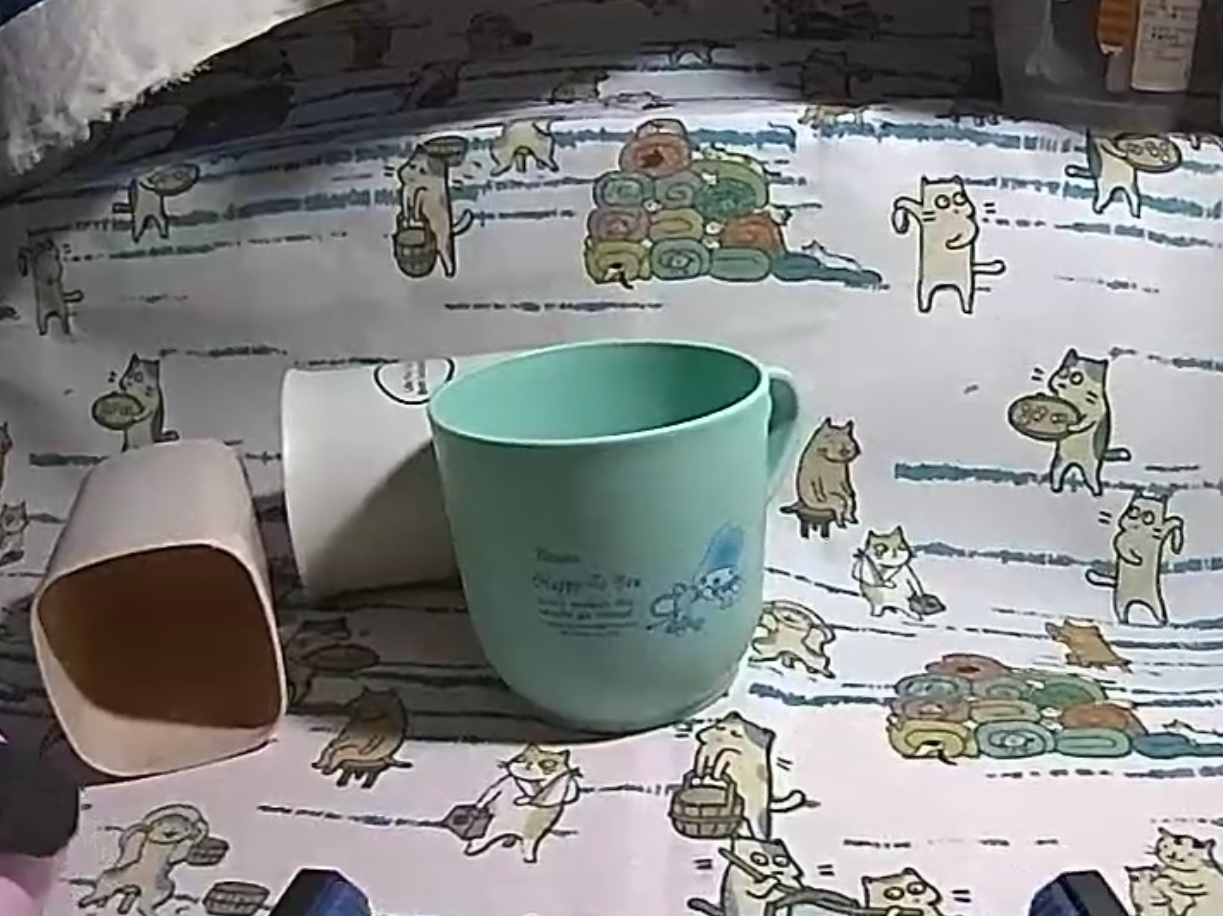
Splitting the photo down the middle, which half would be wrong to throw away if the white cup at pixel x=360, y=486 is needed, right or left? left
In a left-right flipped copy of this picture, which side would the beige square cup at pixel x=150, y=617 be on relative to the white cup at pixel x=360, y=486, right or left? right
Packing a shelf left to right in the order shown in the photo, does the green cup at pixel x=610, y=477 go in before or after the beige square cup at pixel x=150, y=617? after
